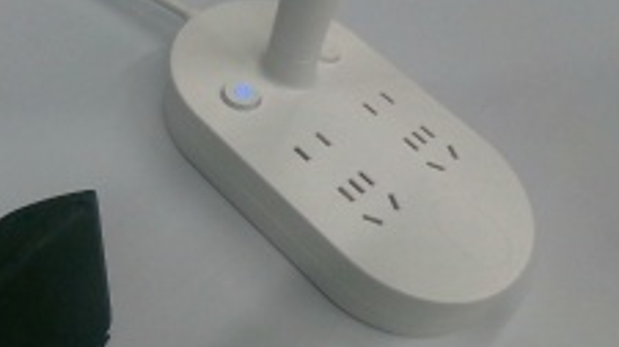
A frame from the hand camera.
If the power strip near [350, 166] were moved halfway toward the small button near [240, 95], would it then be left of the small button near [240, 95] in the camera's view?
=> no
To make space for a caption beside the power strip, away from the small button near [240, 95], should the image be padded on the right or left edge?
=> right
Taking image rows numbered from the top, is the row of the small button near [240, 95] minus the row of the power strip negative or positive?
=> negative
